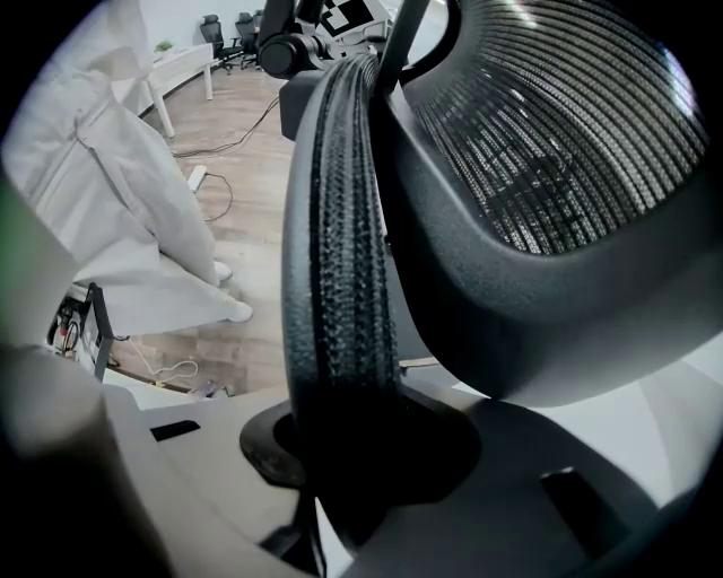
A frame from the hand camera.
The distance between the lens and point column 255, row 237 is 911 mm.
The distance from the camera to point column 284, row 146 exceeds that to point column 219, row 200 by 270 mm.
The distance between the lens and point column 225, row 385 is 670 mm.
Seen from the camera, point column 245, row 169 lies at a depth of 964 mm.
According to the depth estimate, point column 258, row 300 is 846 mm from the camera.
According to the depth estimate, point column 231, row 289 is 802 mm from the camera.
